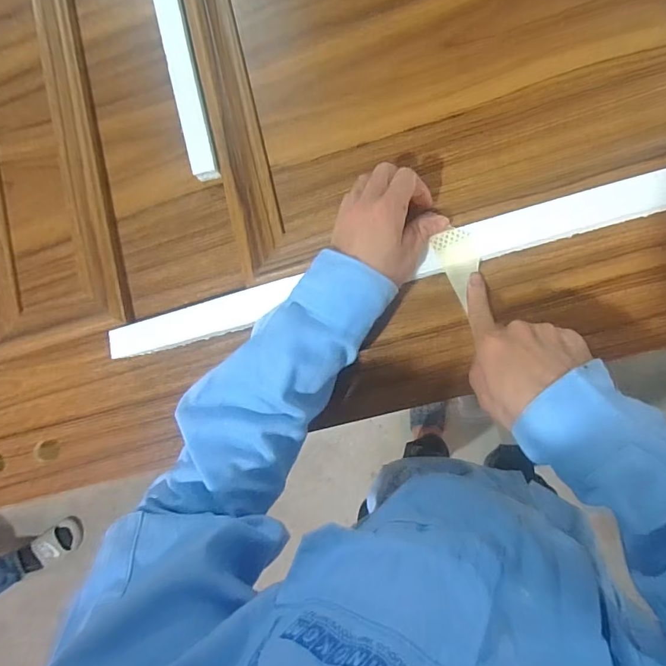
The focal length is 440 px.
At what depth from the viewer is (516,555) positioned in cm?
32.9

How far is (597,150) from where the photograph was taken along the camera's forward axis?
1.251ft

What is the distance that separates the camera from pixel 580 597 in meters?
0.30

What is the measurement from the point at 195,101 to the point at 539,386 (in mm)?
428

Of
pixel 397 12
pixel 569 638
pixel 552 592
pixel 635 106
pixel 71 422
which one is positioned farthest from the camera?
pixel 71 422

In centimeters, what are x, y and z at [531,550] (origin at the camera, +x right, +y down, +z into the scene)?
(15.4, 16.7, 33.5)

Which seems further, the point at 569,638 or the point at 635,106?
the point at 635,106

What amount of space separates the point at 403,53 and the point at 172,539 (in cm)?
47.2

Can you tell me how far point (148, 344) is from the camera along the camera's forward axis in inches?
18.44

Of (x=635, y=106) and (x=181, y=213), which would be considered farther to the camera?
(x=181, y=213)

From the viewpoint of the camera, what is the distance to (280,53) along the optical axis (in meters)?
0.46

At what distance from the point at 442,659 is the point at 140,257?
440 mm

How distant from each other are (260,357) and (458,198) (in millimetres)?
235

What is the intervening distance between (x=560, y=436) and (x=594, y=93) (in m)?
0.33

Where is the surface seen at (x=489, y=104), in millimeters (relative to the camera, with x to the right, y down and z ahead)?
(154, -223, 411)

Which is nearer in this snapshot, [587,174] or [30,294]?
[587,174]

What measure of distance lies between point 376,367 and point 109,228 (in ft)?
1.05

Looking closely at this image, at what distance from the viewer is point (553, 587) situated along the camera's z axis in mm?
308

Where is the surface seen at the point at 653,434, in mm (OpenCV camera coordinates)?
(203, 64, 265)

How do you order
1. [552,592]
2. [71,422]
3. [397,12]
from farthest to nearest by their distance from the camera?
[71,422] > [397,12] > [552,592]

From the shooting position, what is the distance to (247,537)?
1.033 feet

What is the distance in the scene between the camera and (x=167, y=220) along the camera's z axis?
0.49 meters

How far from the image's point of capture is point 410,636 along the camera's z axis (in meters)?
0.24
